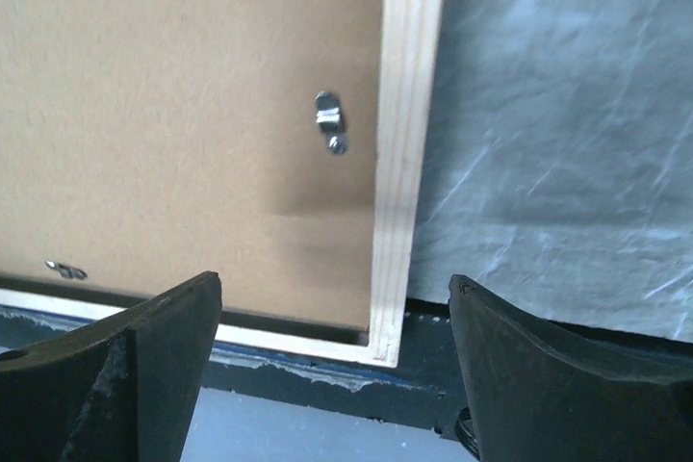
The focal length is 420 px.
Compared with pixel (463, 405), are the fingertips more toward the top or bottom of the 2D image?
Top.
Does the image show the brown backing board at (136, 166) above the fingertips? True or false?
True.
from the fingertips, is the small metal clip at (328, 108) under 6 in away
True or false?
True.
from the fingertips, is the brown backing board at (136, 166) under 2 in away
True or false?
False.
